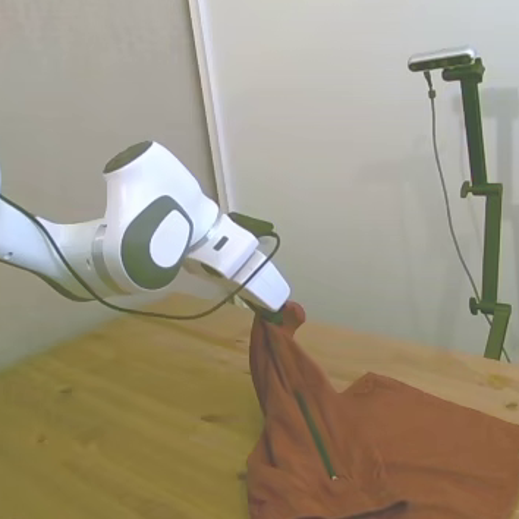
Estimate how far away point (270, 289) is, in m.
0.729
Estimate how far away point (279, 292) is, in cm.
73.7
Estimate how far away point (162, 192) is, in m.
0.675
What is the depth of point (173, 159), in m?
0.702
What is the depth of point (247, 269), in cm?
71.8
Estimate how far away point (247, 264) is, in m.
0.720
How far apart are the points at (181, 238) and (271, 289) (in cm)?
14.0
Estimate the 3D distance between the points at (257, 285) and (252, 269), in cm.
2.1
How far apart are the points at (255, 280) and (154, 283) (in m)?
0.132
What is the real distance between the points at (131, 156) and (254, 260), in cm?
19.4
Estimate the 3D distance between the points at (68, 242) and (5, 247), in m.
0.079
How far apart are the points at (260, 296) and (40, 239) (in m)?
0.267
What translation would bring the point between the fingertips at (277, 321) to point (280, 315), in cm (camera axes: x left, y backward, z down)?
-0.4, 1.1, -1.0
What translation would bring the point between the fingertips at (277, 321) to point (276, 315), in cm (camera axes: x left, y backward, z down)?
0.3, 1.8, -1.1
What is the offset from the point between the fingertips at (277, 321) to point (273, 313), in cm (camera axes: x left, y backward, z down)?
0.7, 2.4, -1.7
